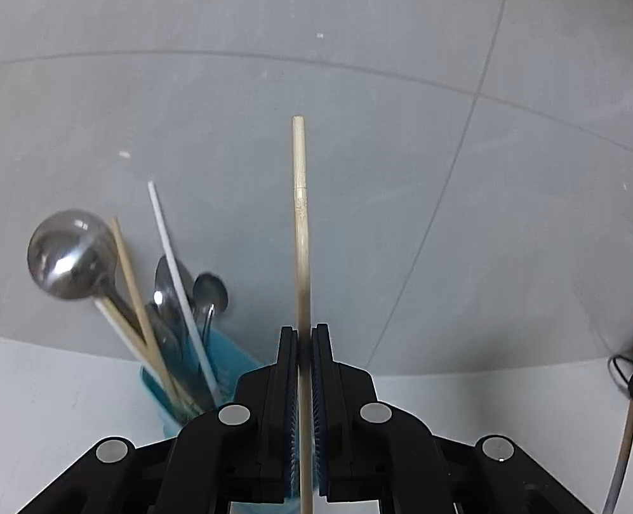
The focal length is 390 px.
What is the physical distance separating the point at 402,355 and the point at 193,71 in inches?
14.18

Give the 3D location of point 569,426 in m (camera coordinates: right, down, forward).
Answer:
(0.357, 0.238, 0.428)

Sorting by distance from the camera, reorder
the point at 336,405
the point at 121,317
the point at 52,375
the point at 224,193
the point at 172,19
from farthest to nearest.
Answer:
the point at 52,375, the point at 224,193, the point at 121,317, the point at 172,19, the point at 336,405

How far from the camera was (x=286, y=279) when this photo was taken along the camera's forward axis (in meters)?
0.337

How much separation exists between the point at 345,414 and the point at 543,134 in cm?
27.9

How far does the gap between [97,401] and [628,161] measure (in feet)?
1.965

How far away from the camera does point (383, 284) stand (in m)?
0.350

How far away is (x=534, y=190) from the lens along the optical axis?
0.955 feet

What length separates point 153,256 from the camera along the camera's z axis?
305 millimetres

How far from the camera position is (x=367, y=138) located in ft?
0.836

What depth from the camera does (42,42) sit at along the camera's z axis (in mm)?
180

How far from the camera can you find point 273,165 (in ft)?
0.865

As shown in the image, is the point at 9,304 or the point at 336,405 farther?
the point at 9,304

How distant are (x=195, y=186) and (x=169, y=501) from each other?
0.246 meters

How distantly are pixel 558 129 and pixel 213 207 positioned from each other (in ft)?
0.907

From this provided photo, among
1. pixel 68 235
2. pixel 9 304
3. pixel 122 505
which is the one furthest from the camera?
pixel 9 304

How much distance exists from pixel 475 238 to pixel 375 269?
9.3cm

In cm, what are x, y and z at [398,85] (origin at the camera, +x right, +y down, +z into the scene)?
(5.3, -11.0, 23.0)

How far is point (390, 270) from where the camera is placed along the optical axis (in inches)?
13.35

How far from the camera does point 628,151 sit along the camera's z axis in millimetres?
266

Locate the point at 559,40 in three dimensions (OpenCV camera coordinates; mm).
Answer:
(174, -151, 206)

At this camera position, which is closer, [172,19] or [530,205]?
[172,19]

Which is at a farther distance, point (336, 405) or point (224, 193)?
point (224, 193)
